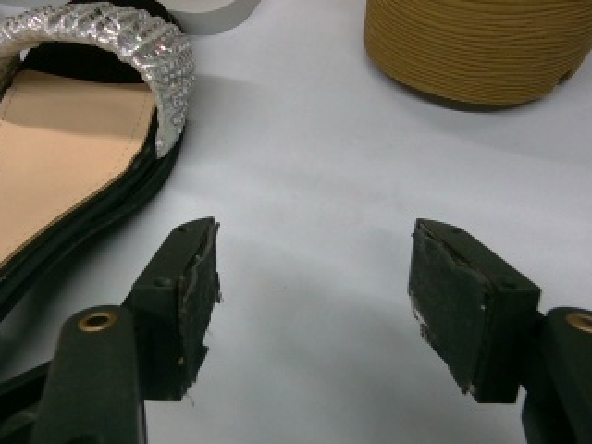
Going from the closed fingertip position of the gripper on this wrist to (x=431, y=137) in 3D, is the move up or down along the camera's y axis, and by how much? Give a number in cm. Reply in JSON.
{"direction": "up", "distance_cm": 3.8}

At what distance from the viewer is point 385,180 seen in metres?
0.144

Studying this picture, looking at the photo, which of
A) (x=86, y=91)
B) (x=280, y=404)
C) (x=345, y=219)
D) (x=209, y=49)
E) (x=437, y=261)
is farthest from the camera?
(x=209, y=49)

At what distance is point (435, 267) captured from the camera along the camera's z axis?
0.274ft

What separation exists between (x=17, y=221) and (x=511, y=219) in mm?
152

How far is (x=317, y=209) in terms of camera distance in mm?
141

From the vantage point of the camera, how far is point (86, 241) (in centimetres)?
14.3

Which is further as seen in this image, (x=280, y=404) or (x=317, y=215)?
(x=317, y=215)

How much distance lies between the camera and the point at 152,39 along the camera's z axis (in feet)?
0.431

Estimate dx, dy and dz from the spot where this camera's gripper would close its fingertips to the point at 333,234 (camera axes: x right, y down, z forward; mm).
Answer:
(9, -2, 23)

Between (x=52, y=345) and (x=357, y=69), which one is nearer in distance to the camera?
(x=52, y=345)

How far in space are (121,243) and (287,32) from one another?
125mm

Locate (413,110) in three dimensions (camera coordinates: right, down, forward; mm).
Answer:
(46, -44, 159)

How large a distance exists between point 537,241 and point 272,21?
15.3 centimetres

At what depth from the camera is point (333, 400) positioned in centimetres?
11.0

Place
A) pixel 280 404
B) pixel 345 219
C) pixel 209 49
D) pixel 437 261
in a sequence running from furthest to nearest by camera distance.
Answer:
1. pixel 209 49
2. pixel 345 219
3. pixel 280 404
4. pixel 437 261

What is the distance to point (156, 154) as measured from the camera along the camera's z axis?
0.478ft

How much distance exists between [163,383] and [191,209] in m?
0.087

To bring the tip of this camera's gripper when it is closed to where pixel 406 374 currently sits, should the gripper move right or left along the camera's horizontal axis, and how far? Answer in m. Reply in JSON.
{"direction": "right", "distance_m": 0.026}

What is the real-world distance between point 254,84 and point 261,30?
0.125 feet

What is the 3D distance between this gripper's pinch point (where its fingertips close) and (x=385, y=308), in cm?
3.1

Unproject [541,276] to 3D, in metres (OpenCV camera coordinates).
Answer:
(0.072, 0.016, 0.122)

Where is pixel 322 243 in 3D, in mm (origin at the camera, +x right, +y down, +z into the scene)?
(9, 7, 134)

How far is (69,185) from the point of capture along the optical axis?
0.429ft

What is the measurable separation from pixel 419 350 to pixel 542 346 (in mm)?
54

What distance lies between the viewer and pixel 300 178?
14.8 centimetres

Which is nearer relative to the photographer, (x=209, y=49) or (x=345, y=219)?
(x=345, y=219)
